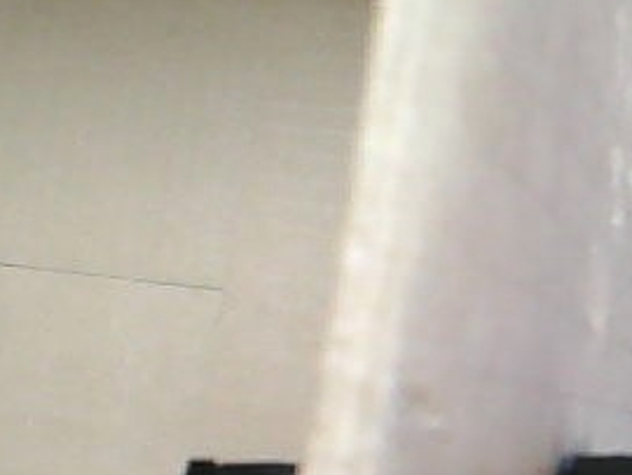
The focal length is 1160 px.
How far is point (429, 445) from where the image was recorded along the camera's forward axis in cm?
7.6

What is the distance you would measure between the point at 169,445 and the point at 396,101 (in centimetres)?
29.6

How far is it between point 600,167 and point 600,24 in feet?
0.050

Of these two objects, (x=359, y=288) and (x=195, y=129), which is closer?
(x=359, y=288)

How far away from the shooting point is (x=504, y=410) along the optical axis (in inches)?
3.55

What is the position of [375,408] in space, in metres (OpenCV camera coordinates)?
(0.004, 0.011, 0.071)

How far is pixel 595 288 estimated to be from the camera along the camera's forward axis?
4.74 inches

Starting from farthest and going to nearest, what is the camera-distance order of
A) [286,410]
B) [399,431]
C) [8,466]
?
1. [8,466]
2. [286,410]
3. [399,431]

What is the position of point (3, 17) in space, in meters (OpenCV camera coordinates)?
(-0.108, -0.077, 0.414)

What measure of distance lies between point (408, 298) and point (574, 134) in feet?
0.125

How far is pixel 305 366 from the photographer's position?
347 millimetres

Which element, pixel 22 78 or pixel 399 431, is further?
pixel 22 78

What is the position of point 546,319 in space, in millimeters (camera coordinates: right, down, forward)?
(21, 7, 102)

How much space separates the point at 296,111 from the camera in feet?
1.185

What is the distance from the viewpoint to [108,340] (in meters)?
0.373

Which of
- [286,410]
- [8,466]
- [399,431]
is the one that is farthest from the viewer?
[8,466]

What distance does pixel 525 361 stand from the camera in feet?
0.314

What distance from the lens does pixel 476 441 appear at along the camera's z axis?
0.084m

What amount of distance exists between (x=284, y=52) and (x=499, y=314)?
0.939 ft

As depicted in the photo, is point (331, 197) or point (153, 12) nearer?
point (331, 197)

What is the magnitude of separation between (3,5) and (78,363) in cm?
13.2

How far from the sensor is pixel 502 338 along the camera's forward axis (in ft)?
0.291
